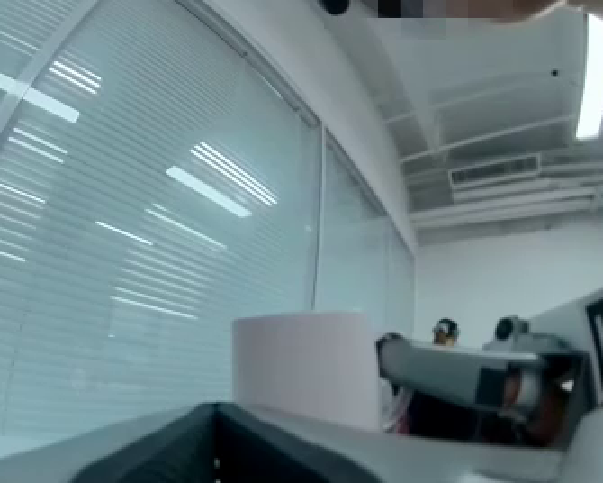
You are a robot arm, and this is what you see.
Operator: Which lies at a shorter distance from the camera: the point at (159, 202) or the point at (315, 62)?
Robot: the point at (159, 202)
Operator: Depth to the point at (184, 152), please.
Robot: 69.6 cm
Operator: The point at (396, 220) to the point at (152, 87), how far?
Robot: 243.7 cm
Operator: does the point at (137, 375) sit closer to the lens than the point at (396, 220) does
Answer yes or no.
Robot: yes
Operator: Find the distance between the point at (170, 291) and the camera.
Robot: 58.7 cm
